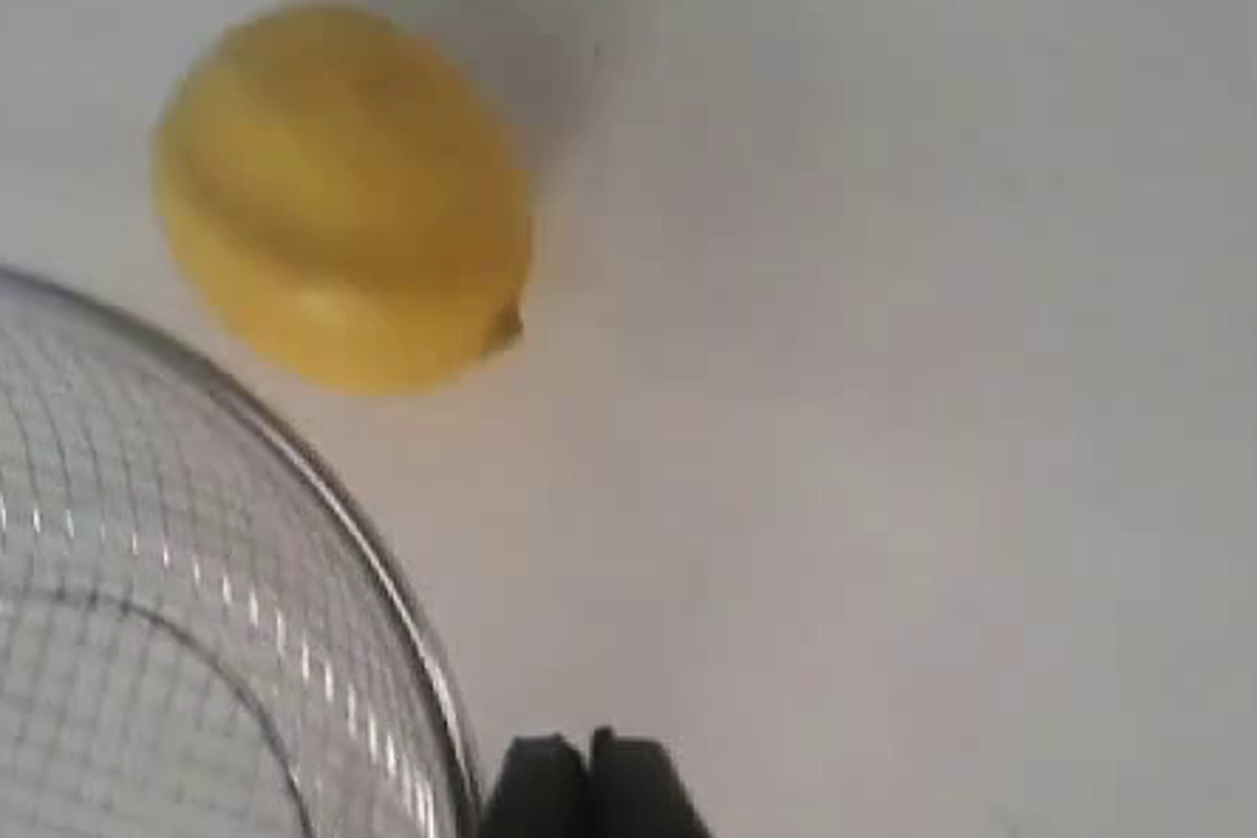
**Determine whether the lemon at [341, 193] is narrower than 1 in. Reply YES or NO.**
NO

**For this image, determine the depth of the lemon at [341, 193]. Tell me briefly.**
Roughly 8.1 in from the viewpoint.

